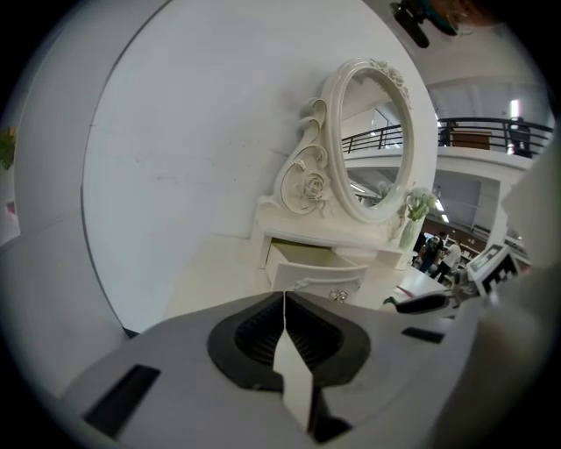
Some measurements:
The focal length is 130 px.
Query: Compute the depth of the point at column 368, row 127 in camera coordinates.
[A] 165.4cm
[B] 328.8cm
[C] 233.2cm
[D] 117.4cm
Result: B
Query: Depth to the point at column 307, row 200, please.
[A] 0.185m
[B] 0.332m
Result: B
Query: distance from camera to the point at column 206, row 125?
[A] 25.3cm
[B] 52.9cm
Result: A
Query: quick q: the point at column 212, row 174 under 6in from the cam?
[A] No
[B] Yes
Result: A
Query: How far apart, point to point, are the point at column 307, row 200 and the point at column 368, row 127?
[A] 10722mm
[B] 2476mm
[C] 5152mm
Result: C
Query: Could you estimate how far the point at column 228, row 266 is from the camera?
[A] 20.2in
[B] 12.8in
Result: B
